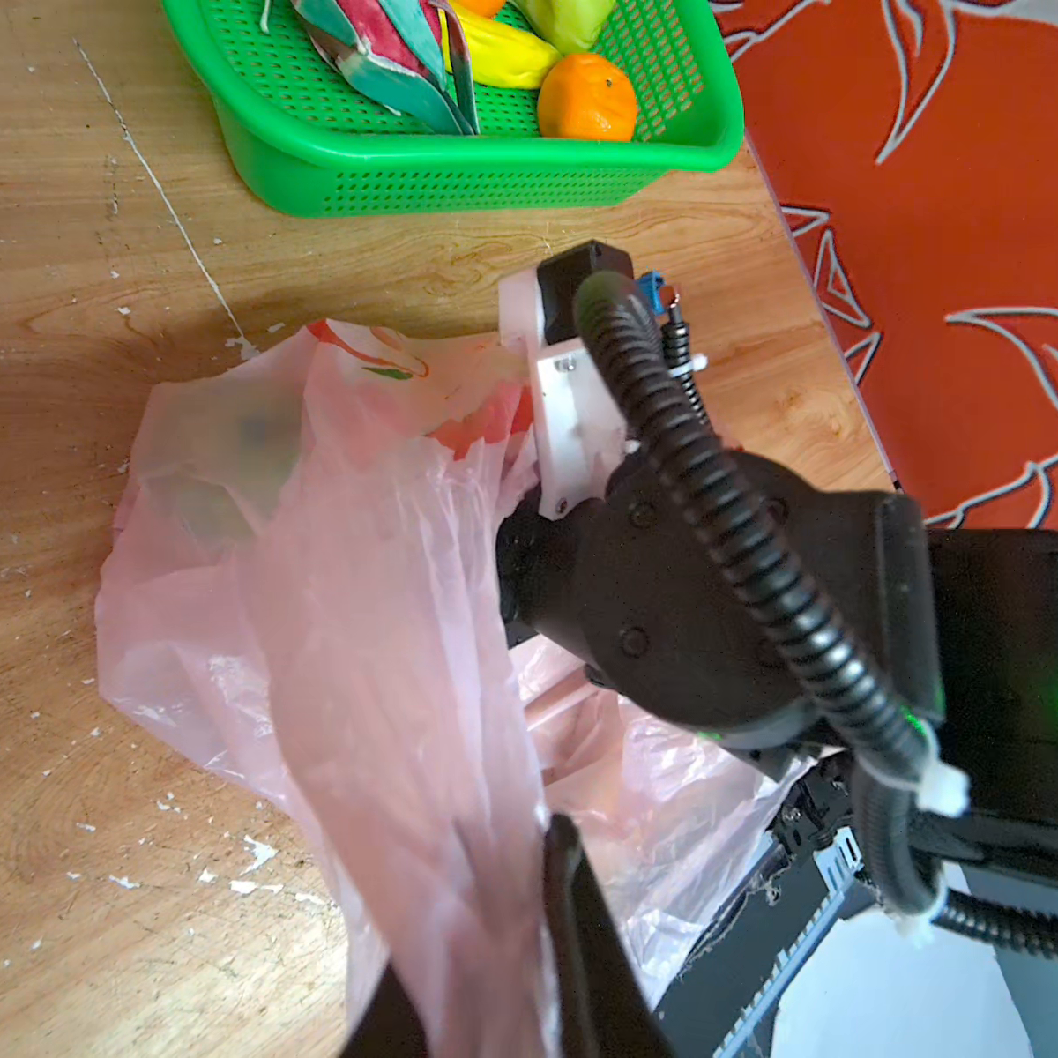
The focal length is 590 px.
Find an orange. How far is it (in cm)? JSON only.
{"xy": [588, 100], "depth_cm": 42.3}
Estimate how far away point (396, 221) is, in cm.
38.5
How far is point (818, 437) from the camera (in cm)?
55.4
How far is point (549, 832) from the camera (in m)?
0.088
